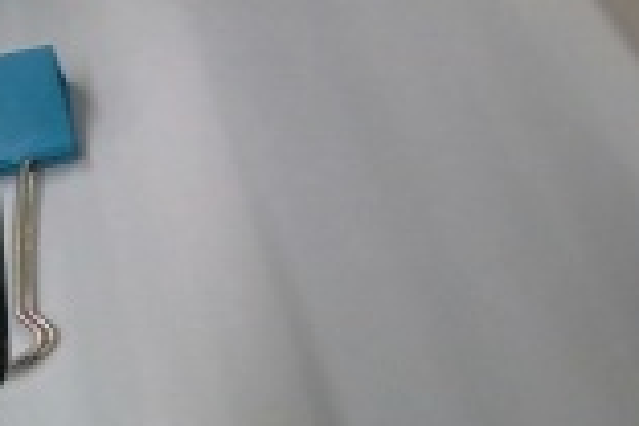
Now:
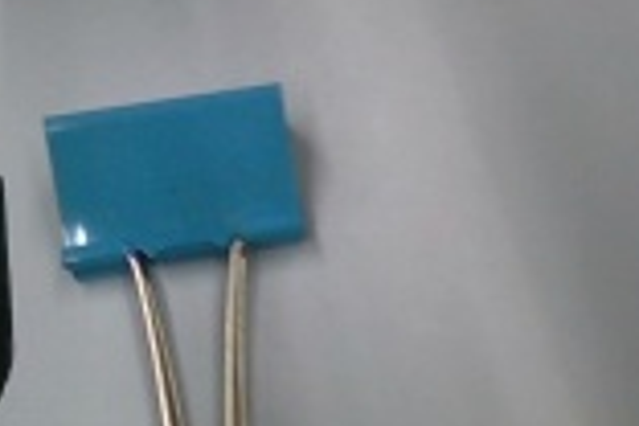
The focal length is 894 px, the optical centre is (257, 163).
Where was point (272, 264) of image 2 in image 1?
[54, 175]
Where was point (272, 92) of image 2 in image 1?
[49, 50]
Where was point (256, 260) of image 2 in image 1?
[41, 173]
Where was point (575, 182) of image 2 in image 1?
[275, 103]
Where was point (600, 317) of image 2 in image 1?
[284, 189]
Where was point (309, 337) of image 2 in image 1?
[80, 221]
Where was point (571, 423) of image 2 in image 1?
[259, 258]
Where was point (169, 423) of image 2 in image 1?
out of view
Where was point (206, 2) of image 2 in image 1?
out of view
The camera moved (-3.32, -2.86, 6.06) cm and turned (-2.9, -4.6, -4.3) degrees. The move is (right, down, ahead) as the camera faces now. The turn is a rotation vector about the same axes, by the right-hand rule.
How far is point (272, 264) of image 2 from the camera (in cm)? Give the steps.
Match in image 1: (54, 175)
Lens distortion: small
With the camera's turn undone = (54, 175) rotated by (2.9, 4.6, 4.3) degrees = (129, 118)
Disparity in y = 118 - 264 = -146 px
Pixels from centre = 118 - 163 = -45 px
Depth = (focal length * move down - pixels from centre * move ahead) / disparity = (894 * (-2.86) - (-45) * 6.06) / (-146) = (-2556.84 - (-272.7)) / (-146) = -2284.14 / (-146) = 15.6 cm
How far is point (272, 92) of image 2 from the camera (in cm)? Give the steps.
Match in image 1: (49, 50)
Lens distortion: small
With the camera's turn undone = (49, 50) rotated by (2.9, 4.6, 4.3) degrees = (133, -7)
Disparity in x = 133 - 272 = -139 px
Pixels from centre = 133 - 257 = -124 px
Depth = (focal length * move right - pixels from centre * move ahead) / disparity = (894 * (-3.32) - (-124) * 6.06) / (-139) = (-2968.08 - (-751.44)) / (-139) = -2216.64 / (-139) = 15.9 cm
